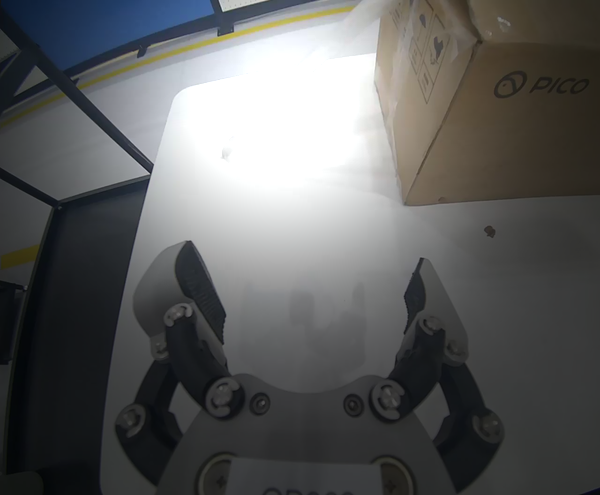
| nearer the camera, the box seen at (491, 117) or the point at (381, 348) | box seen at (491, 117) |
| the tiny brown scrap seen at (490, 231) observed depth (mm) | 229 |
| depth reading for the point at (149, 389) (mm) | 70 |
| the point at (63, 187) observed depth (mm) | 1240 |
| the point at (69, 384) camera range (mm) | 397 |
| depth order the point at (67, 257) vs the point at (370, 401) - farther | point at (67, 257) |
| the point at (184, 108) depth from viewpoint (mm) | 385 |
